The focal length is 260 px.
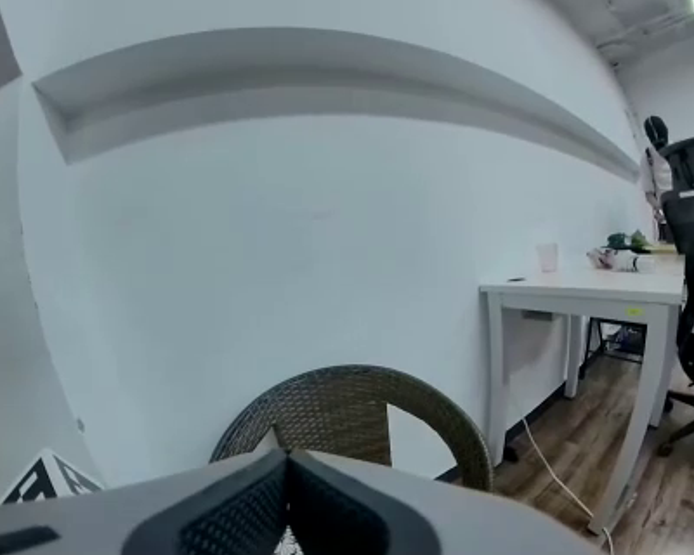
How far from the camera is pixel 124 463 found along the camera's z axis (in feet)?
1.334

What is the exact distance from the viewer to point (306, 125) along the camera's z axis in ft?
2.273

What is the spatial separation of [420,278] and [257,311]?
19.41 inches

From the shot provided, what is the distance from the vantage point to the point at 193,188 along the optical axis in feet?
1.829

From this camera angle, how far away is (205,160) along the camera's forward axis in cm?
57.4

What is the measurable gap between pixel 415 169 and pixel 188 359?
857mm

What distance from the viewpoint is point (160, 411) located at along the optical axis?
0.474m

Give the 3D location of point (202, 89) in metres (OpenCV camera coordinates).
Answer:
(-0.353, -0.525, 0.576)

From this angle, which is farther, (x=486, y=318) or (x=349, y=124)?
(x=486, y=318)

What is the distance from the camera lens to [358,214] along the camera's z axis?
0.737m

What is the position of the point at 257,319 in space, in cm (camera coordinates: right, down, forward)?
(-21.4, 10.0, 59.9)

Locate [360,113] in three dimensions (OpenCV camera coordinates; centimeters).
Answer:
(5.5, -49.9, 77.0)

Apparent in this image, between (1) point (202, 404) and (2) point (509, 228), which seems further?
(2) point (509, 228)

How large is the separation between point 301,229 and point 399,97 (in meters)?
0.603

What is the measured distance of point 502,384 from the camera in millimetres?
897

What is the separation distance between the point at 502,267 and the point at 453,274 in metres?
0.277

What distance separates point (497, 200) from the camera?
1.009m

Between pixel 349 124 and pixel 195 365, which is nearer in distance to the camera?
pixel 195 365

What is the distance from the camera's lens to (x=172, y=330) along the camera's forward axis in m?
0.511

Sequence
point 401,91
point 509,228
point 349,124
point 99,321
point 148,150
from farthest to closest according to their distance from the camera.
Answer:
point 509,228
point 401,91
point 349,124
point 148,150
point 99,321

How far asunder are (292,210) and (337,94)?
41.2 centimetres

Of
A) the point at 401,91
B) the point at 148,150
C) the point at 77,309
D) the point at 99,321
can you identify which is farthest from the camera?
the point at 401,91

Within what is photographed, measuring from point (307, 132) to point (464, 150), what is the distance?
0.598 meters
